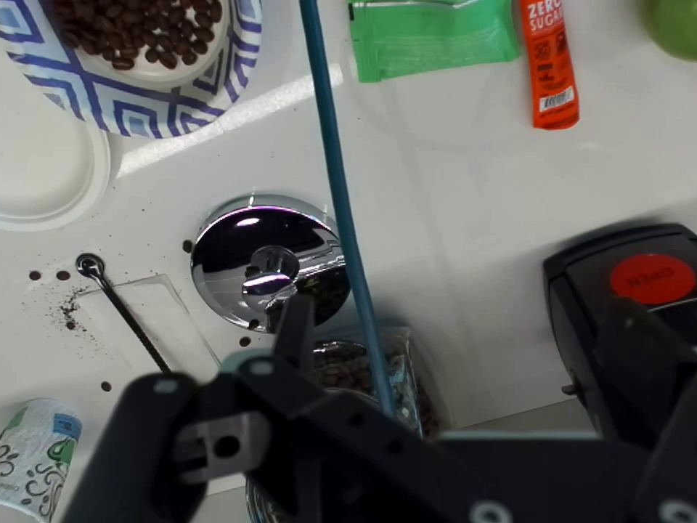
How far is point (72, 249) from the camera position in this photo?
425 mm

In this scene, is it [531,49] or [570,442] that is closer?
[570,442]

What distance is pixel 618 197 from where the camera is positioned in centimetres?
40.0

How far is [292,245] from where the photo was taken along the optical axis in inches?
16.21

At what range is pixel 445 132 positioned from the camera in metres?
0.370

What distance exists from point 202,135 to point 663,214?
351 mm

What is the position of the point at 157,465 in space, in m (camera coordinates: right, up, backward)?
(-0.031, -0.033, -0.087)

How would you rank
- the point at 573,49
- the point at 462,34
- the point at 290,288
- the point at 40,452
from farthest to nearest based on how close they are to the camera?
the point at 40,452 → the point at 290,288 → the point at 573,49 → the point at 462,34

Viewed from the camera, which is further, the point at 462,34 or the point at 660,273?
the point at 660,273

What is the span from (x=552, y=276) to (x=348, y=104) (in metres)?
0.208

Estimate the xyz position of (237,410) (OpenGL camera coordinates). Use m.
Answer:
(-0.023, -0.031, -0.112)

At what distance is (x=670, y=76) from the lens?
1.141ft

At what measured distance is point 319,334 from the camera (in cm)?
47.6

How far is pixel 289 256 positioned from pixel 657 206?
285 mm

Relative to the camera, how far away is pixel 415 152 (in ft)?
1.243

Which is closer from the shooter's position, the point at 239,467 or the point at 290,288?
the point at 239,467

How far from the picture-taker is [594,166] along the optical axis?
0.386 metres

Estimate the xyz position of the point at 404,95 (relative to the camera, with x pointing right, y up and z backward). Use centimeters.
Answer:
(3.7, 11.0, -35.5)

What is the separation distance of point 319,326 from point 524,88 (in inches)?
9.89

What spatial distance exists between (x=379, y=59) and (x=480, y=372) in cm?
31.2

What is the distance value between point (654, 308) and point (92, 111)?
1.214 feet

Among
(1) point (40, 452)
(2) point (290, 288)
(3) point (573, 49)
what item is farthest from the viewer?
(1) point (40, 452)

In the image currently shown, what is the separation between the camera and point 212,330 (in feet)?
1.568
